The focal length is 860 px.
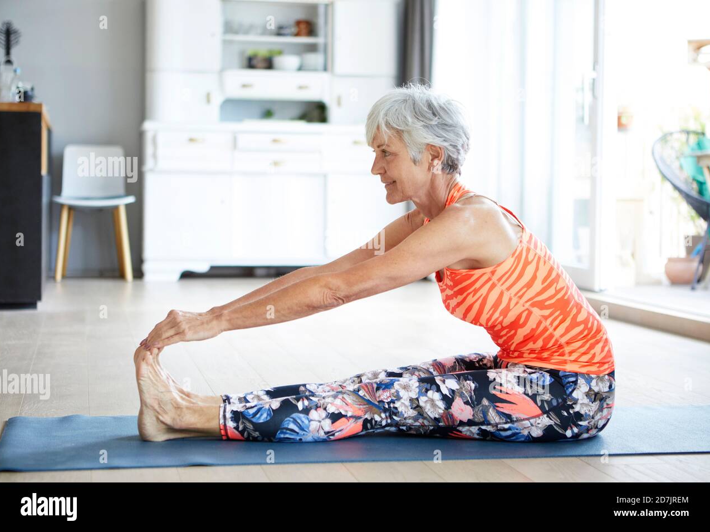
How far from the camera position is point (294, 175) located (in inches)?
236

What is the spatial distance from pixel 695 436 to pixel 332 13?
15.9 feet

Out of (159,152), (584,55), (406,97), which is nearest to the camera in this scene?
(406,97)

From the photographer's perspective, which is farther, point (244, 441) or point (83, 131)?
point (83, 131)

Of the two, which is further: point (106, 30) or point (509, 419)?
point (106, 30)

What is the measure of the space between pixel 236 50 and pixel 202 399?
4.91m

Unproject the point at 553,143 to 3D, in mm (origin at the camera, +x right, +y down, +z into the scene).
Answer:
(1184, -731, 5110)

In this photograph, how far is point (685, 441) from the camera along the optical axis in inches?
79.7

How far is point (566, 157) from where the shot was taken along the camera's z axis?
497 cm

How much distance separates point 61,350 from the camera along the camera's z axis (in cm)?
323

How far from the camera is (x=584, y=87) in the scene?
15.5 ft

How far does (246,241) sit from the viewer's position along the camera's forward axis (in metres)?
5.96

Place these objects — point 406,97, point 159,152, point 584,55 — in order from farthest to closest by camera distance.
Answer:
point 159,152 → point 584,55 → point 406,97

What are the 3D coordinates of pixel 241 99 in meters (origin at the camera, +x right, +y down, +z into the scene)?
(-0.86, -1.25, 6.47)

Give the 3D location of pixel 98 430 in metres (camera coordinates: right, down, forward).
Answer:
(-0.61, 0.39, 2.03)

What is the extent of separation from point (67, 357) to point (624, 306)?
2627mm

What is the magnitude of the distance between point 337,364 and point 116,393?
2.69 feet

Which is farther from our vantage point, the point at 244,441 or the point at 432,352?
the point at 432,352

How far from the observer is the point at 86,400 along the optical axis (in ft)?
7.84

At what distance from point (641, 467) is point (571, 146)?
131 inches

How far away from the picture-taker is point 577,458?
6.09 feet

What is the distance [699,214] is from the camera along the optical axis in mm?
4786

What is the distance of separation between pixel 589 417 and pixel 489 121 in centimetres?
408
